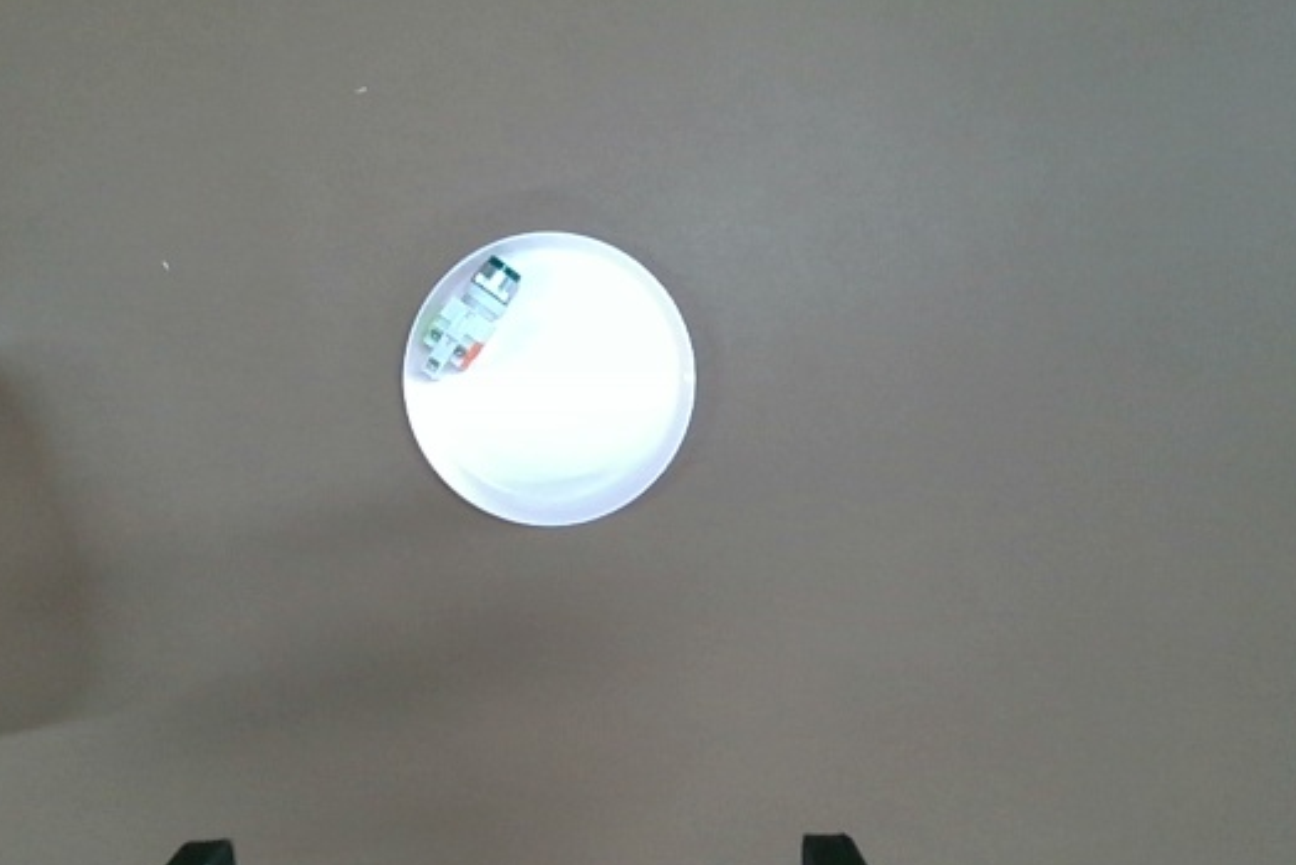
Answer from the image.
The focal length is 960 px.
> Edge to edge, how wide is the pink plate (mm)?
around 186 millimeters
> Please tell me the depth of the pink plate as seen from the camera. Measure in mm.
around 628 millimeters
